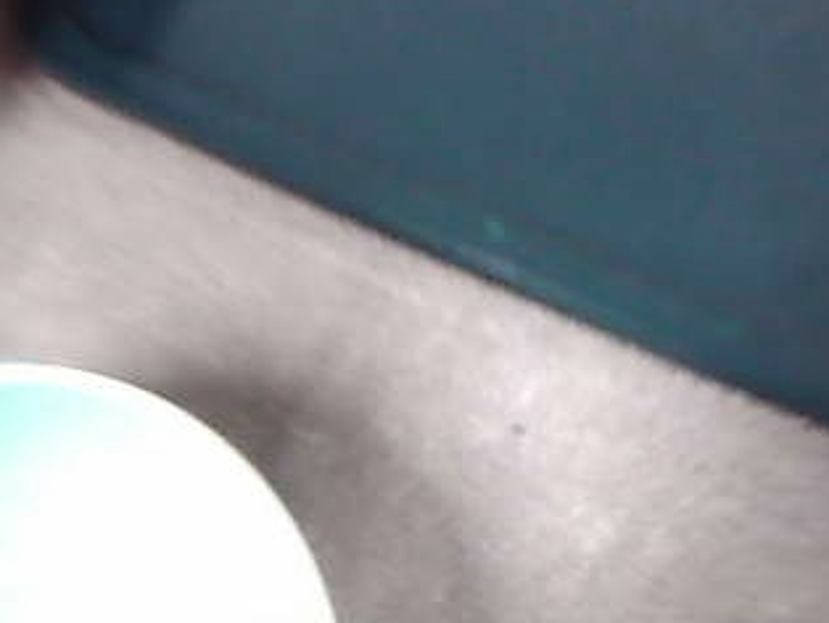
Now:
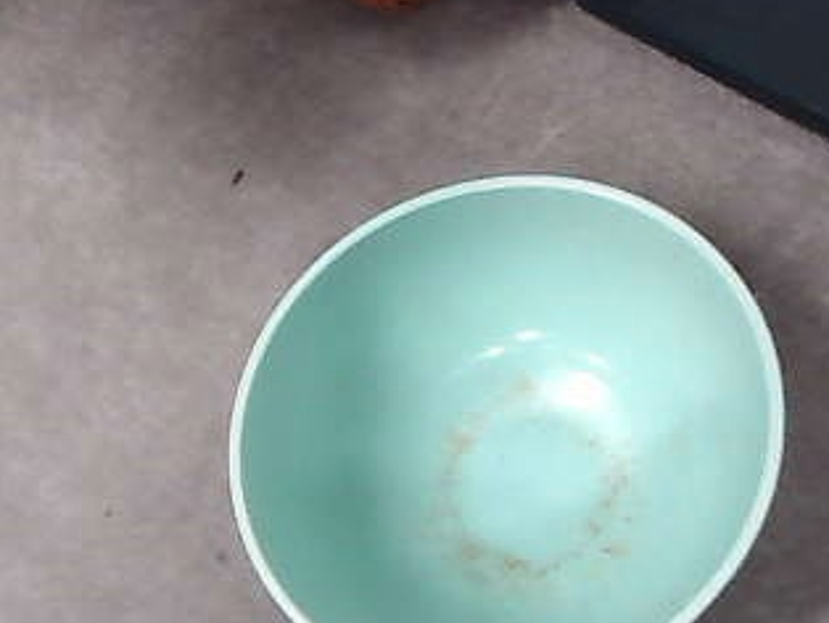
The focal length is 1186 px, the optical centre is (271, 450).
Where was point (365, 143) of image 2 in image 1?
out of view
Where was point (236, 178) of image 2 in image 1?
out of view
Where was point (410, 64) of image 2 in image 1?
out of view
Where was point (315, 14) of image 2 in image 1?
out of view
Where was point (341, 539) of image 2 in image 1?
out of view
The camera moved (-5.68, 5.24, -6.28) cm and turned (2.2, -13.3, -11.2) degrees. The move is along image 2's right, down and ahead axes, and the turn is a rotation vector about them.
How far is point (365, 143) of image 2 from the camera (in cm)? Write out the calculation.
Same point in image 1: out of view, so can't triangulate
Depth ~ 35.8 cm
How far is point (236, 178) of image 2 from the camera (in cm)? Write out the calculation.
Same point in image 1: out of view, so can't triangulate
Depth ~ 37.2 cm
